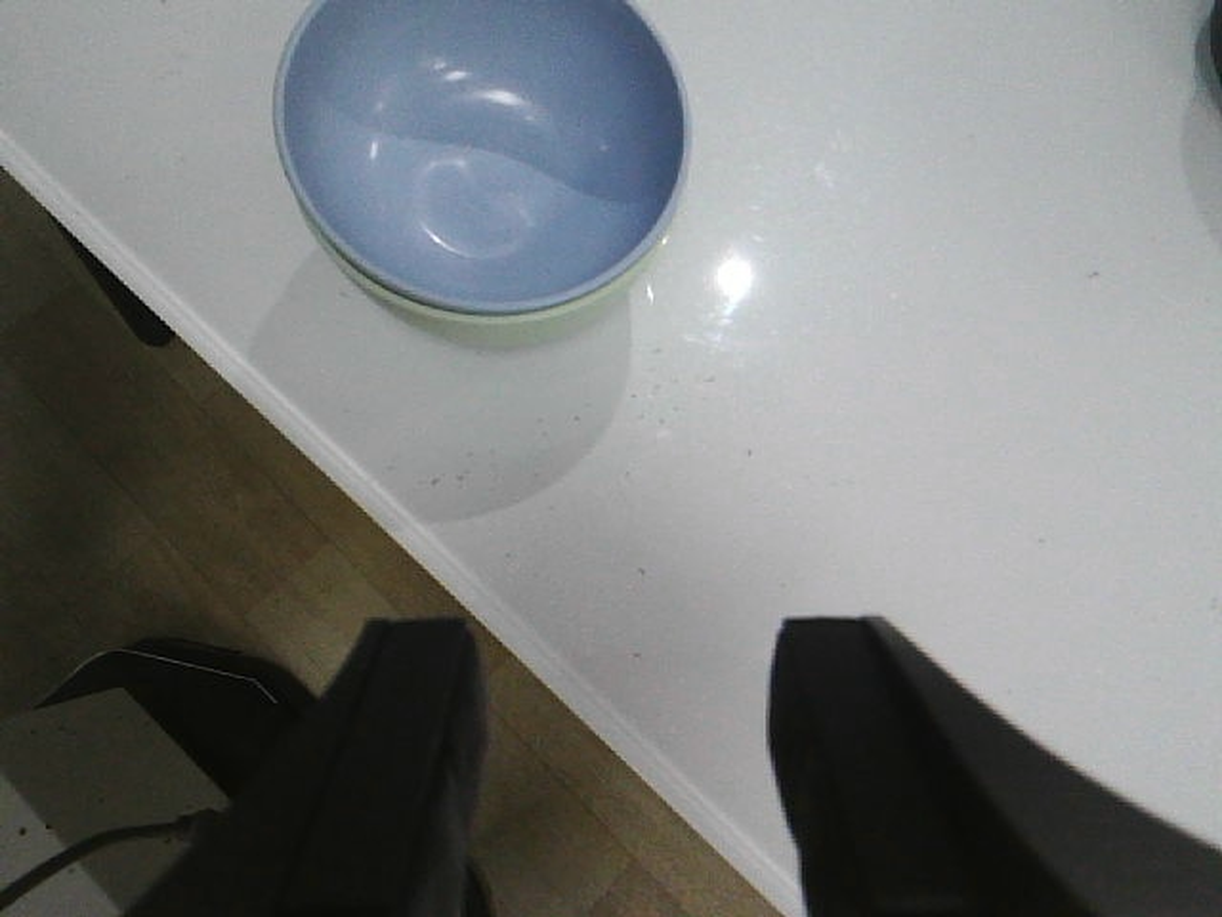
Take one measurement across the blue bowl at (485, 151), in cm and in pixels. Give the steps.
Real size ≈ 13.1 cm
Edge pixels: (281, 158), (684, 158)
Size in the image = 684 − 281 = 403 px
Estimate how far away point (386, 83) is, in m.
0.342
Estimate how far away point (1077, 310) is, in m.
0.387
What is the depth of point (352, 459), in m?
0.340
